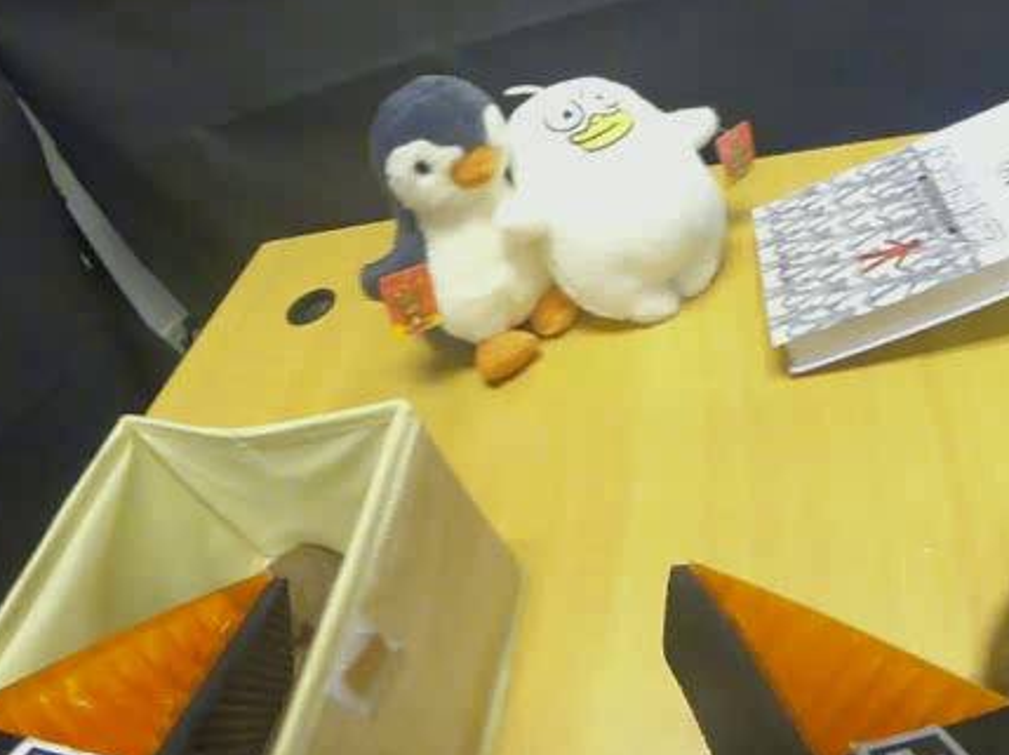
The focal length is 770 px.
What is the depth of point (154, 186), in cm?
101.7
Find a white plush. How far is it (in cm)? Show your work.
Location: (615, 201)
Opposite edges: (516, 191), (726, 211)
Size in pixels = √((726 - 516)² + (211 - 191)²) = 211 px
Physical size ≈ 15.5 cm
Depth = focal length × physical size / size in pixels = 770 × 15.5 / 211 = 56.6 cm
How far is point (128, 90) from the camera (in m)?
0.928
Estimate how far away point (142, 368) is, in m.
1.116
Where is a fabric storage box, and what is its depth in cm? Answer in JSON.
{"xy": [198, 499], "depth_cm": 44.0}
